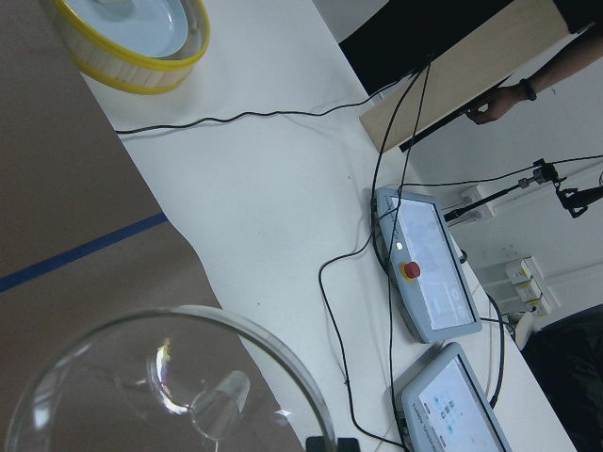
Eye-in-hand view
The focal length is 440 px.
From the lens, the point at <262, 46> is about 80.1 centimeters away.
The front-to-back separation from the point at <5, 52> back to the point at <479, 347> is 52.1 centimeters.
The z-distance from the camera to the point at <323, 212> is 73.9 centimeters.
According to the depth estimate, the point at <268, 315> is 58.4 centimeters from the camera.
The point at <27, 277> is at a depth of 32.5 centimeters.
